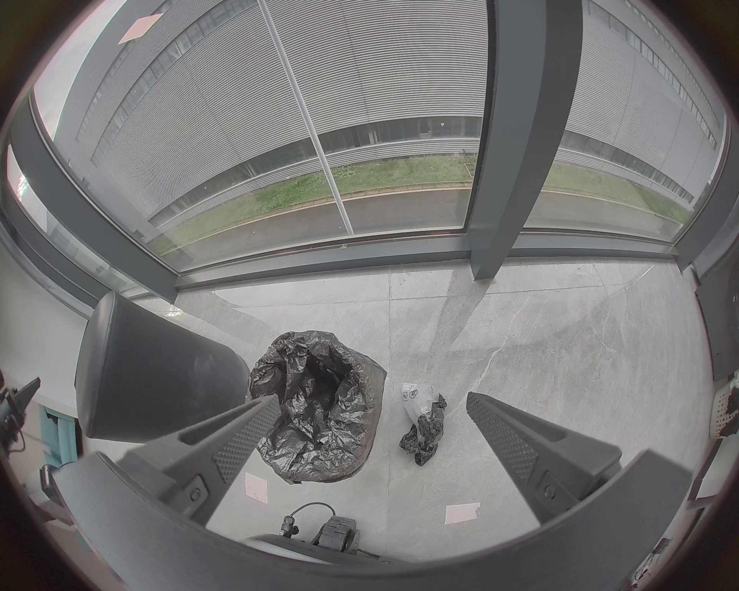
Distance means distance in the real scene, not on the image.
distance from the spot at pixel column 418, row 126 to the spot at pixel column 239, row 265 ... 0.787 meters
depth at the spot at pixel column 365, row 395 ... 0.265 meters
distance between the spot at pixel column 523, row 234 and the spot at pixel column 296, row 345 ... 0.747 meters
